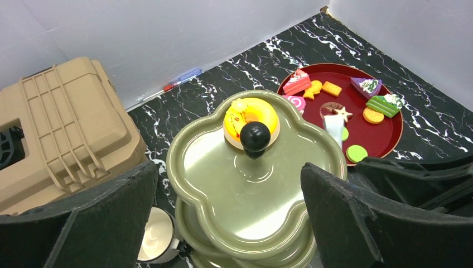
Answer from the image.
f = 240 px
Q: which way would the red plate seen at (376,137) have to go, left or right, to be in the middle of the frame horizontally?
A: Left.
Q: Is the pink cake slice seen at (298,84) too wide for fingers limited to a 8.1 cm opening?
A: No.
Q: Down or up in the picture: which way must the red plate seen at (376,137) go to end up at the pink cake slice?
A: Up.
